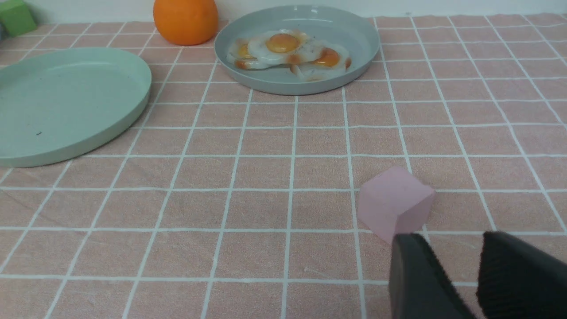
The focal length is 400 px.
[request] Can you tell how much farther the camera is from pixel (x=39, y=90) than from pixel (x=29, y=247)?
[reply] Estimated 144 mm.
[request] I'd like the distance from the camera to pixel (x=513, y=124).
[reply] Roughly 368 mm.
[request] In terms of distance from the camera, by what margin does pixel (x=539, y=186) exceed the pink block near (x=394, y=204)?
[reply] Something like 55 mm.
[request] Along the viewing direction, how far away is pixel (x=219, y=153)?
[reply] Maybe 353 mm.
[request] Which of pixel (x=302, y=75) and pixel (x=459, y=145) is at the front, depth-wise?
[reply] Pixel (x=459, y=145), by the look of it.
